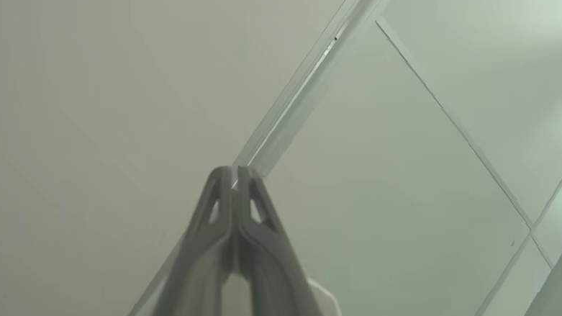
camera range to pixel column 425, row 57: 0.720 m
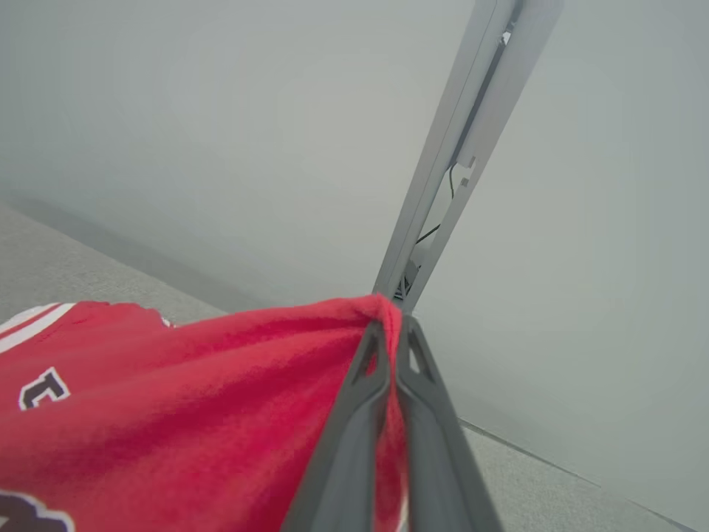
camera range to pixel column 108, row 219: 0.675 m
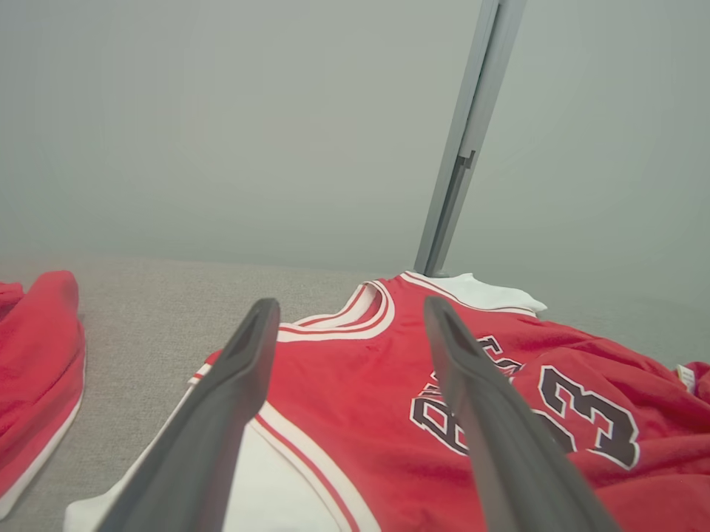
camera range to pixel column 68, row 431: 0.199 m
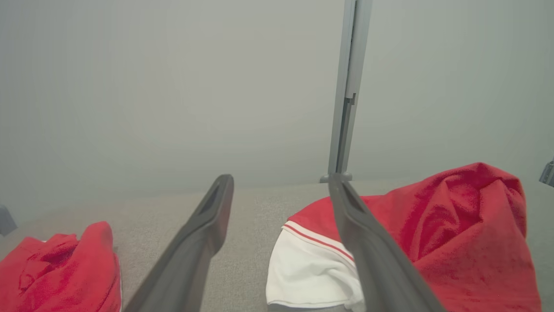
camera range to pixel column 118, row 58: 0.555 m
